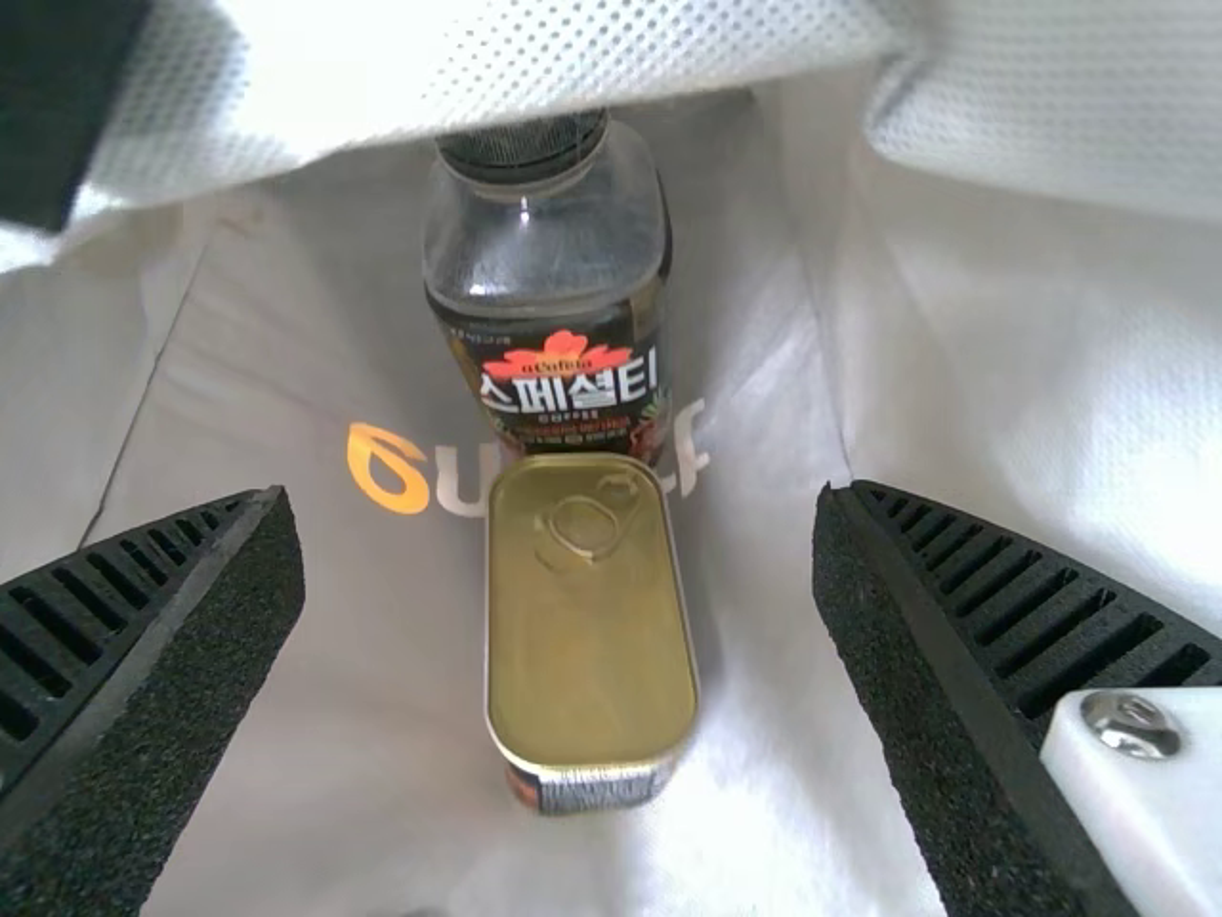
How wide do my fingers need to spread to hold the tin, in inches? 2.2 inches.
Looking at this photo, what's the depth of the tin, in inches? 8.2 inches.
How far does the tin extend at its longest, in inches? 4.2 inches.
